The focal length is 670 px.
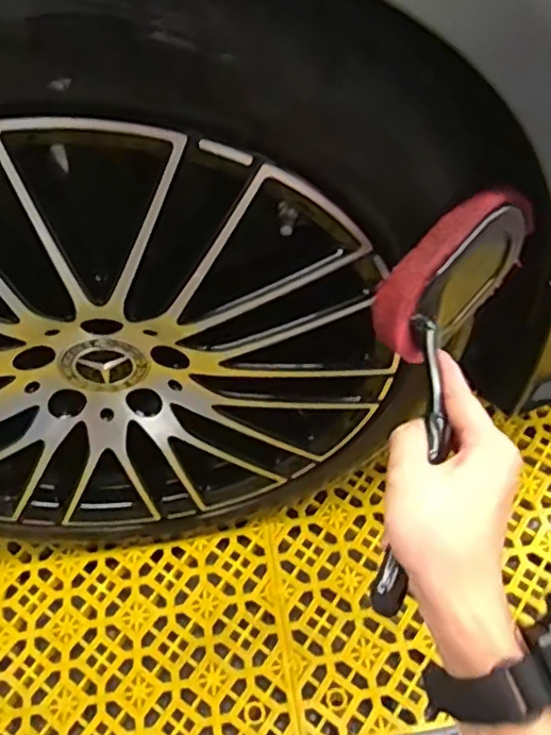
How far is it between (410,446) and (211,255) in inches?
7.06

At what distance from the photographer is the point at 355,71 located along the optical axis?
1.166ft

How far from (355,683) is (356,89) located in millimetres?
587

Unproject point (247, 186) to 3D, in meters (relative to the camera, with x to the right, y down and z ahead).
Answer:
(-0.017, -0.109, 0.403)

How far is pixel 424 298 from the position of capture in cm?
42.5

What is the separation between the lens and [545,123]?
2.129 ft

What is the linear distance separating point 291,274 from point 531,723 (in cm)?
30.4

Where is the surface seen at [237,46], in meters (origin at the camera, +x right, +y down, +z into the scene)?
(-0.019, -0.161, 0.336)

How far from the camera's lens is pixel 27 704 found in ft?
2.268

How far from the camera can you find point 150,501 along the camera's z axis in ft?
2.316

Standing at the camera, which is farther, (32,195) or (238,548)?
(238,548)

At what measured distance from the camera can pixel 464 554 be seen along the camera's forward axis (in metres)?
0.331

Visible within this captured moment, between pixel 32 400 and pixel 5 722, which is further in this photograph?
pixel 5 722

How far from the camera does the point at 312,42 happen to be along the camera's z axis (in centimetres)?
33.8

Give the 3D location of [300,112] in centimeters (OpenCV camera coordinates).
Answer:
(1.4, -13.9, 36.5)

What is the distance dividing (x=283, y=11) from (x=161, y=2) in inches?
2.32

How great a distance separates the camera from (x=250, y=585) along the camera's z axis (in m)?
0.751

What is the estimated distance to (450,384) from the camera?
40.2 centimetres

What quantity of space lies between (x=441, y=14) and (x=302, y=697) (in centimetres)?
68.0

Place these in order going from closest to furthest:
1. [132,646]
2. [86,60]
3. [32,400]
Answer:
[86,60] < [32,400] < [132,646]

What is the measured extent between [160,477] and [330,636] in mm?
252

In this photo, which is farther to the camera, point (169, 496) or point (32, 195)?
point (169, 496)

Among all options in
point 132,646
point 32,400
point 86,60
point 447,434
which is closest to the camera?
point 86,60
